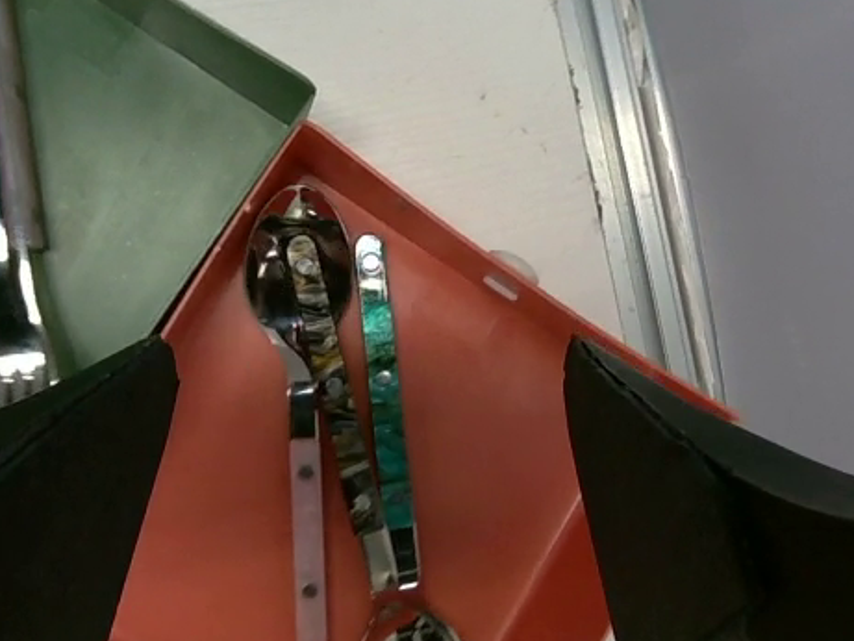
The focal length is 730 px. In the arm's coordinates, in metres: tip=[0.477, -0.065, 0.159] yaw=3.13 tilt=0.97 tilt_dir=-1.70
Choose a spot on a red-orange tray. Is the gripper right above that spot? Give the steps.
Red-orange tray: pixel (202, 636)
Spot straight below the gripper: (325, 342)
Gap right in the picture: about -0.045 m
Gap up in the picture: about -0.115 m
Picture right, in the arm's axes = (cos(yaw), sin(yaw)) = (cos(3.13), sin(3.13)) = (-1.000, 0.012)
Picture up, in the arm's axes = (-sin(yaw), cos(yaw)) = (-0.012, -1.000)
Move = gap right * picture right + gap up * picture up = -0.045 * (-1.000, 0.012) + (-0.115) * (-0.012, -1.000) = (0.046, 0.114) m
Target = tip + move = (0.477, -0.065) + (0.046, 0.114) = (0.523, 0.049) m
Length of the move = sqrt(0.046^2 + 0.114^2) = 0.123 m
Lined up (within 0.02 m)? 0.123 >= 0.02, so no
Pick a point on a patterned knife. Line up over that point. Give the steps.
Patterned knife: pixel (371, 254)
Spot straight below the gripper: (325, 342)
Gap right in the picture: about 0.018 m
Gap up in the picture: about 0.034 m
Picture right, in the arm's axes = (cos(yaw), sin(yaw)) = (cos(3.13), sin(3.13)) = (-1.000, 0.012)
Picture up, in the arm's axes = (-sin(yaw), cos(yaw)) = (-0.012, -1.000)
Move = gap right * picture right + gap up * picture up = 0.018 * (-1.000, 0.012) + 0.034 * (-0.012, -1.000) = (-0.018, -0.034) m
Target = tip + move = (0.477, -0.065) + (-0.018, -0.034) = (0.459, -0.099) m
Length of the move = sqrt((-0.018)^2 + (-0.034)^2) = 0.038 m
Lined up to begin with (within 0.02 m)? 0.038 >= 0.02, so no
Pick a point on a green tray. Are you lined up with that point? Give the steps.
Green tray: pixel (162, 115)
Spot straight below the gripper: (325, 342)
Gap right in the picture: about -0.064 m
Gap up in the picture: about 0.086 m
Picture right, in the arm's axes = (cos(yaw), sin(yaw)) = (cos(3.13), sin(3.13)) = (-1.000, 0.012)
Picture up, in the arm's axes = (-sin(yaw), cos(yaw)) = (-0.012, -1.000)
Move = gap right * picture right + gap up * picture up = -0.064 * (-1.000, 0.012) + 0.086 * (-0.012, -1.000) = (0.063, -0.087) m
Target = tip + move = (0.477, -0.065) + (0.063, -0.087) = (0.540, -0.152) m
Length of the move = sqrt(0.063^2 + (-0.087)^2) = 0.107 m
Lined up (within 0.02 m)? 0.107 >= 0.02, so no
